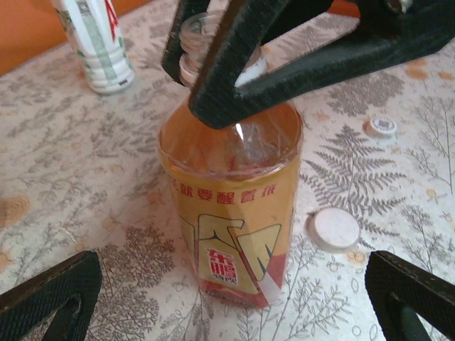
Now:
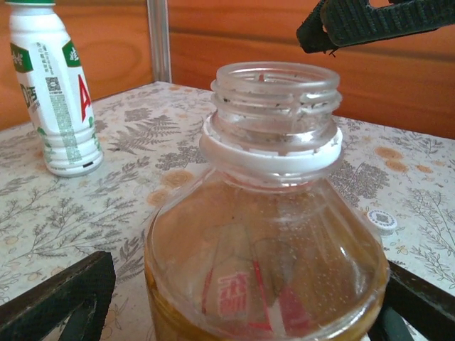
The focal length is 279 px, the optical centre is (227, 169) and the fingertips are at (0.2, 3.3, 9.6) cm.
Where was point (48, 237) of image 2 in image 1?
[102, 143]
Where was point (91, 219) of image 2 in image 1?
[132, 129]
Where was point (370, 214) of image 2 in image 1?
[373, 120]
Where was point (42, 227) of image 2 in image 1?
[96, 136]
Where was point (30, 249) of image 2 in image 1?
[91, 152]
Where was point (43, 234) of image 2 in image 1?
[98, 141]
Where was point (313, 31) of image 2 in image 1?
out of view
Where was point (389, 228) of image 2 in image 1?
[387, 132]
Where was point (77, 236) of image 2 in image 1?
[124, 142]
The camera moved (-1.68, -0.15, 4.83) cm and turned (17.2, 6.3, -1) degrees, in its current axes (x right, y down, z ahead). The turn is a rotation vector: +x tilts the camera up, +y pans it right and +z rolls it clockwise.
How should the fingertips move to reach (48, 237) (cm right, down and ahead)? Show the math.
Same point in image 1: (102, 143)
Lens distortion: small, but there's too little parallax to triangulate reliably
Depth by eye ~ 25.4 cm
Right of the camera ~ -16.6 cm
Down from the camera ~ 6.3 cm
From the fingertips = (right, down, depth) - fingertips = (-16.6, 6.3, 25.4) - (0.2, 3.3, 9.6) = (-16.8, 3.0, 15.8) cm
Would the fingertips close on that exact spot? no
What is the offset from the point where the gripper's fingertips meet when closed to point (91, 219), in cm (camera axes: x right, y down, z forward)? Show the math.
Same point in image 1: (132, 129)
Lens distortion: small
Without the rotation = (132, 129) rotated by (-17.2, -6.3, 1) degrees = (96, 212)
Disparity in y = 212 - 219 = -7 px, too small to triangulate
Depth by eye ~ 27.6 cm
Right of the camera ~ -13.7 cm
Down from the camera ~ 5.0 cm
From the fingertips = (right, down, depth) - fingertips = (-13.7, 5.0, 27.6) - (0.2, 3.3, 9.6) = (-13.9, 1.7, 18.0) cm
Would the fingertips close on that exact spot? no
